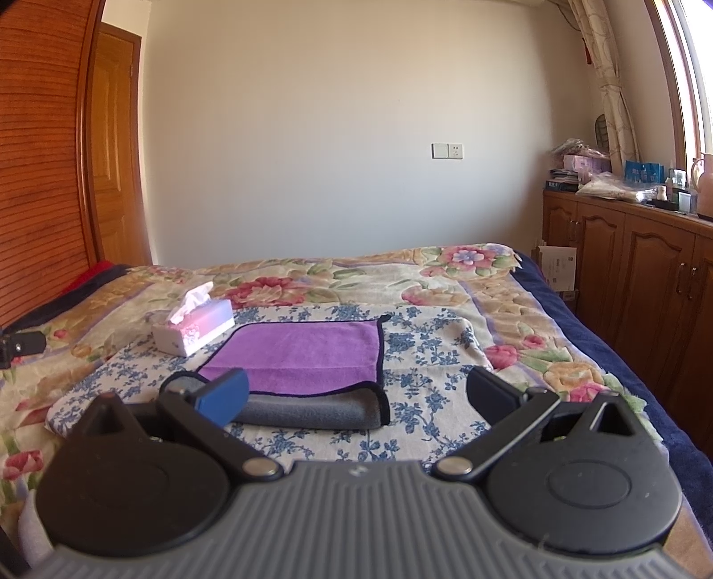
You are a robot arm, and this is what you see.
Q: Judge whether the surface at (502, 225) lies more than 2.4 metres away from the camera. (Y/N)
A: N
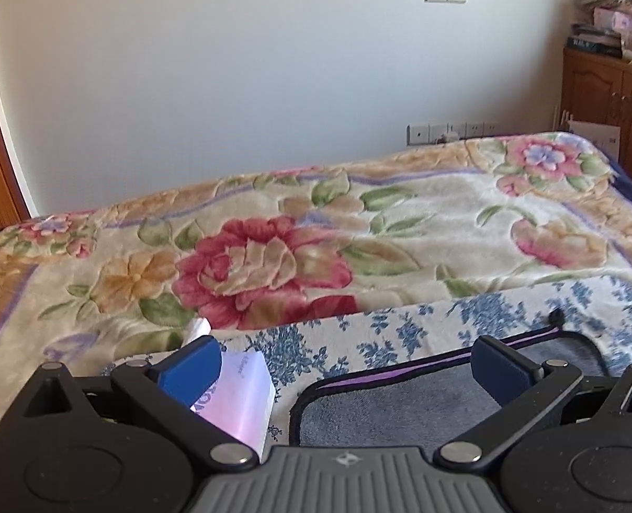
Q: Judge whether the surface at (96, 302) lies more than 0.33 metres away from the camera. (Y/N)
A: Y
